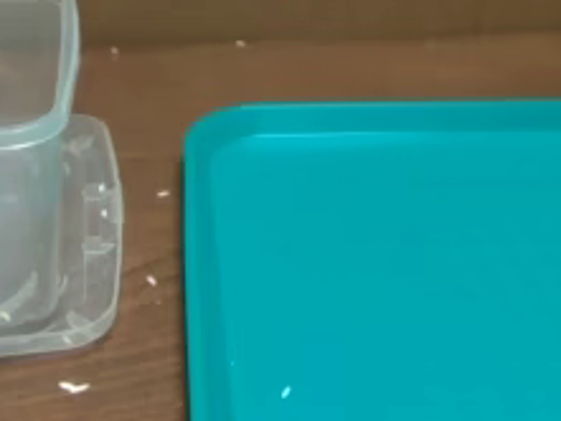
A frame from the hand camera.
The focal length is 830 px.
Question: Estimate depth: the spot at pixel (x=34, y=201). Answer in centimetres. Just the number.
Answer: 30.8

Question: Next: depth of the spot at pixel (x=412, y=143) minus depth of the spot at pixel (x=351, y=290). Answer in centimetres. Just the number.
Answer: 11.7

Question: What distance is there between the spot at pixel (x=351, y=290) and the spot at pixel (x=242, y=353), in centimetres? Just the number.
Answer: 6.5

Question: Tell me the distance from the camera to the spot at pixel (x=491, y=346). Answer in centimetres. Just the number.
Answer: 35.9

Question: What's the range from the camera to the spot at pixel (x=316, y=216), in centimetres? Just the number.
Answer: 43.0

